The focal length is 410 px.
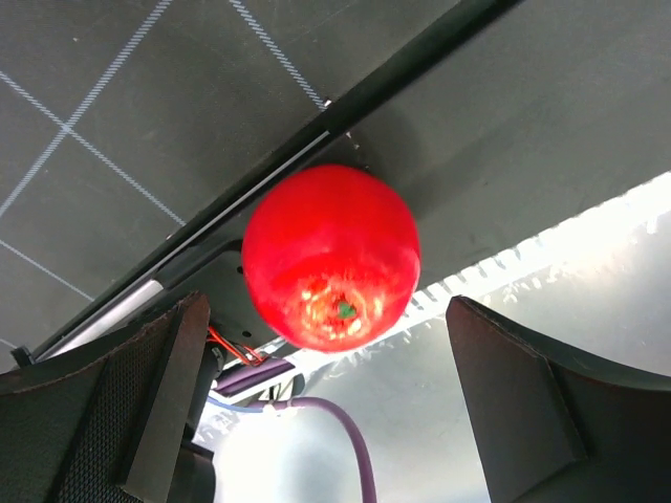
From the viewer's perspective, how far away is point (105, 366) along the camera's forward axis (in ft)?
0.270

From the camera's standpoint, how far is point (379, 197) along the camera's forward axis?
0.168m

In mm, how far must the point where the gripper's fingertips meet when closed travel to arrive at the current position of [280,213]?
41

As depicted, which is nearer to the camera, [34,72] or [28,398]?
[28,398]

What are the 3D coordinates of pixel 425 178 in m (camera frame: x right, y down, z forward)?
(0.043, -0.037, 0.200)

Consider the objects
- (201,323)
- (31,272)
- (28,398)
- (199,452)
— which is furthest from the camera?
(31,272)

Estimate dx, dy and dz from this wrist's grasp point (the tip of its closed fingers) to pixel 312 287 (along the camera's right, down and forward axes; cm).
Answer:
(-0.5, -0.6, 0.3)

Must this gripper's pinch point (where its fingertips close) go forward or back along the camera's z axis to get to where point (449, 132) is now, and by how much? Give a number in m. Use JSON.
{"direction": "forward", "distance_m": 0.035}

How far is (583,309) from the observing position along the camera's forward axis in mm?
251

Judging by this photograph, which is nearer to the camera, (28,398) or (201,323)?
(28,398)

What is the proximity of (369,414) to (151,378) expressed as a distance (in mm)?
271

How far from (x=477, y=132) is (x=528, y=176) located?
0.036 meters

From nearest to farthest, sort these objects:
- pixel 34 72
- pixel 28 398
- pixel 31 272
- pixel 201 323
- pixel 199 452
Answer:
pixel 28 398
pixel 201 323
pixel 34 72
pixel 199 452
pixel 31 272

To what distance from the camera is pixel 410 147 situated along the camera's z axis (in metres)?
0.191

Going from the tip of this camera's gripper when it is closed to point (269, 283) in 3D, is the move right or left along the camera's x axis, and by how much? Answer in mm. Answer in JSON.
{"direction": "left", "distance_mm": 22}

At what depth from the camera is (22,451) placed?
0.060m

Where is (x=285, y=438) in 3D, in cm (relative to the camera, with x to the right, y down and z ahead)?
(-4.7, 17.2, 38.1)

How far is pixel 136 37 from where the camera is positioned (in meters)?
0.169

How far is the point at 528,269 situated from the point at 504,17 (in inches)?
5.28

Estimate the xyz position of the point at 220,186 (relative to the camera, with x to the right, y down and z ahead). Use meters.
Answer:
(-0.060, -0.035, 0.213)

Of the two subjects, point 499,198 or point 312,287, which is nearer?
point 312,287

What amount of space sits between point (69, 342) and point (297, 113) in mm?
255

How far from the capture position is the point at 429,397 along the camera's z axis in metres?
0.321

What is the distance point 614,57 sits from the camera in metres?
0.160

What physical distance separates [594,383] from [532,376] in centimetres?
1.9

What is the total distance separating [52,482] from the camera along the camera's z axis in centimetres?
6.9
